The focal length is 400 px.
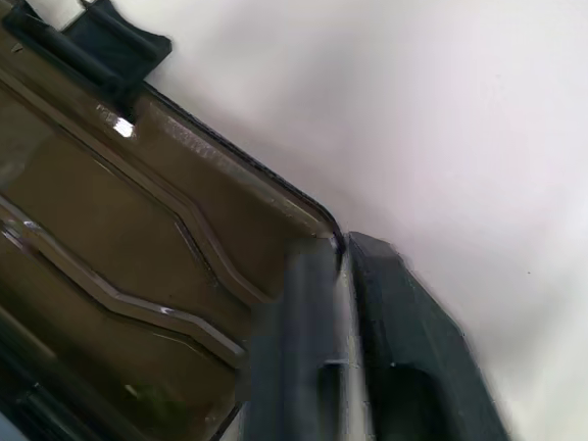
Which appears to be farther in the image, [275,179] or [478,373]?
[275,179]

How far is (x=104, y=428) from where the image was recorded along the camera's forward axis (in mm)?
95

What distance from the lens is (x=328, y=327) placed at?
0.066m

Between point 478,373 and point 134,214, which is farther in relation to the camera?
point 134,214

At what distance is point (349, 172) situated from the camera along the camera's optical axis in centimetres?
11.4

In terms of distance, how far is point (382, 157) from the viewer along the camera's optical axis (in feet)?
0.373

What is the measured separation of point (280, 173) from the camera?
0.387 ft

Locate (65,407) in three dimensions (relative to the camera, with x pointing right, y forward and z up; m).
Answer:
(-0.056, 0.095, -0.046)

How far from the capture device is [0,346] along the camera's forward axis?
0.329 ft

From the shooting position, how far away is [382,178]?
0.113 metres

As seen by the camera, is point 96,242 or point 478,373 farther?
point 96,242

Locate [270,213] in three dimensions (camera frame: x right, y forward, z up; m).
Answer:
(-0.006, 0.107, 0.002)

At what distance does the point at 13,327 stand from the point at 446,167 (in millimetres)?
124

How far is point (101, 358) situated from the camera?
4.04 inches

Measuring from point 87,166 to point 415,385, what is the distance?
0.105 m

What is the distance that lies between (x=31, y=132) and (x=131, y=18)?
0.161 ft

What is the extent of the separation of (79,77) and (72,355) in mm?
80

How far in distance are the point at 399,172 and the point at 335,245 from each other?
1.36 inches

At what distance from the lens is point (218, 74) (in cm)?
12.5

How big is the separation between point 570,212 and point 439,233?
0.034 m

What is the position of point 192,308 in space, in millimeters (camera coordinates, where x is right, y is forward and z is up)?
(-27, 106, -23)
